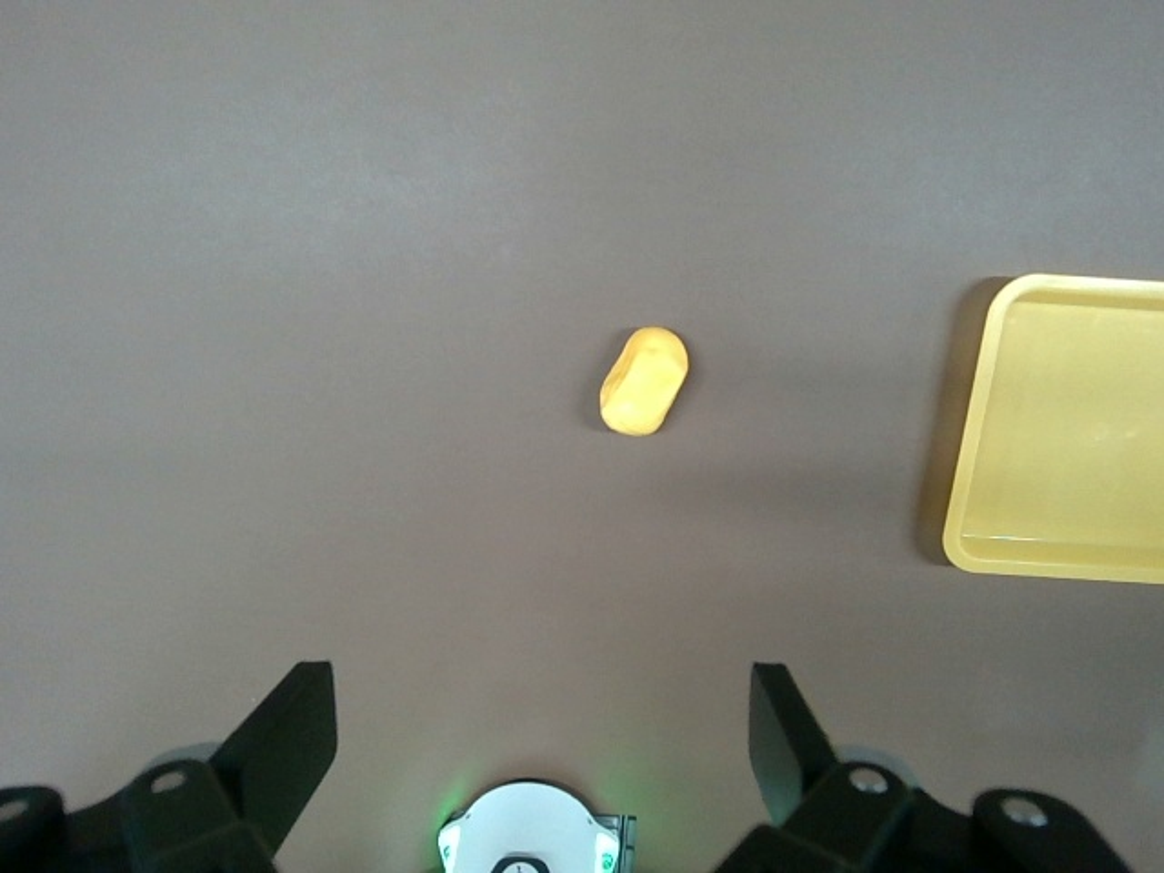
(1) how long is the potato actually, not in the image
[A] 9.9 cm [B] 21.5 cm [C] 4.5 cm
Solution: [A] 9.9 cm
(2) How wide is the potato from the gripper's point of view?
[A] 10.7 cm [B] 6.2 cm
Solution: [B] 6.2 cm
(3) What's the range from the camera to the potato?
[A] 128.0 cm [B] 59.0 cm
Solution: [B] 59.0 cm
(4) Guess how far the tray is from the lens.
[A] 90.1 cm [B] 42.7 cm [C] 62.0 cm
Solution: [C] 62.0 cm
